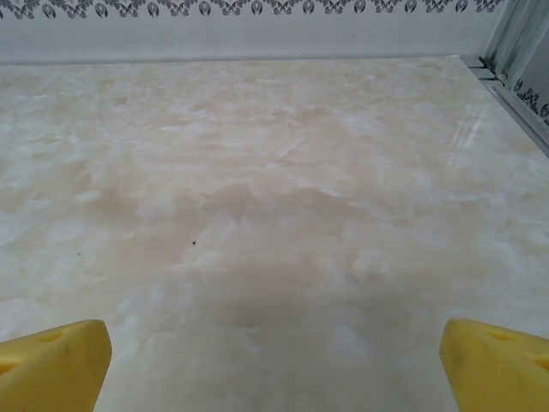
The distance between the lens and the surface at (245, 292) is 19.3 cm.
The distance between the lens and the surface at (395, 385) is 16.0 cm.
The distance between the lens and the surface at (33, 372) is 6.6 cm.
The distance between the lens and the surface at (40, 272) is 20.2 cm.
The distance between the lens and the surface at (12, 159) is 27.3 cm.
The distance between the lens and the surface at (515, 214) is 23.2 cm.
